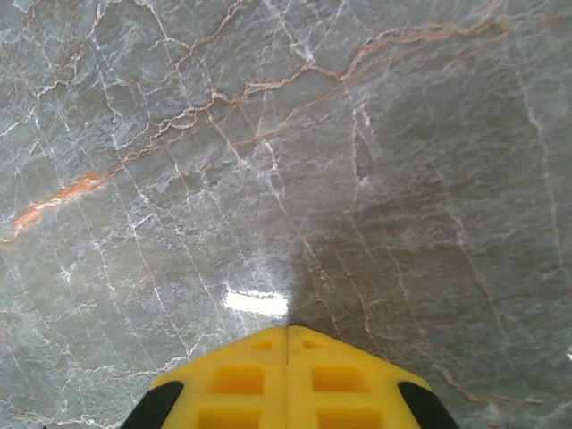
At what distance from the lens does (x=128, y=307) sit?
0.383ft

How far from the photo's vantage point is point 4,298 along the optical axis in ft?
0.471

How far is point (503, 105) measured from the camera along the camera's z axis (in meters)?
0.067

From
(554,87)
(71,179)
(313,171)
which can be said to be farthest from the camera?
(71,179)

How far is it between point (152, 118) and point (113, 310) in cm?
6.8

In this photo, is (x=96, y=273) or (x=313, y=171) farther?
(x=96, y=273)

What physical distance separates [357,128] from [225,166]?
0.036 metres

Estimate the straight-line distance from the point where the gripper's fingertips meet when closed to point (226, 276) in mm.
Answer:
25

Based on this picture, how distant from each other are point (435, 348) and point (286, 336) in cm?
3.5

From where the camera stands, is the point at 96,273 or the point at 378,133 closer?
the point at 378,133

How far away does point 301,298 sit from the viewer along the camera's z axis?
0.300ft

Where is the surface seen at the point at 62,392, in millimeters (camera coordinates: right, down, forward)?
(-93, 74, 142)

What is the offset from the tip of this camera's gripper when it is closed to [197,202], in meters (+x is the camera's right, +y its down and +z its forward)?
(-0.026, -0.038, 0.004)

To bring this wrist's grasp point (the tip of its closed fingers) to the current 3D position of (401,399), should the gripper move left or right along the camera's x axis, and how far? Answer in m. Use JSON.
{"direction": "right", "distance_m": 0.019}

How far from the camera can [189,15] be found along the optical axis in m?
0.087

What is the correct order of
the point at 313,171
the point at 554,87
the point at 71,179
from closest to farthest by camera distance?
the point at 554,87
the point at 313,171
the point at 71,179

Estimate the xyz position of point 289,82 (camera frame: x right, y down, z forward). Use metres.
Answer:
(0.000, -0.030, 0.081)

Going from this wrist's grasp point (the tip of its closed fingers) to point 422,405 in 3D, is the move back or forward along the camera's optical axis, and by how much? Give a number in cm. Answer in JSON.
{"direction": "back", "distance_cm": 3.6}

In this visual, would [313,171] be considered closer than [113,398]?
Yes

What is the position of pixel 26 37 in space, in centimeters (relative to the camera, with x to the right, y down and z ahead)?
(-8.3, -5.5, 11.0)

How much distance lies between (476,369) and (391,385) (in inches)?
1.14

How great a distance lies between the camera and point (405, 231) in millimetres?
78

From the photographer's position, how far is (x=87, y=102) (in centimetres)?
10.5

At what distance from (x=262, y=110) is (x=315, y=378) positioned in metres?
0.062

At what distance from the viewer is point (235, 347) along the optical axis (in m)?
0.078

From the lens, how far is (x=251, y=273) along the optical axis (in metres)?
0.096

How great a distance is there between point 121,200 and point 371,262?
0.254 feet
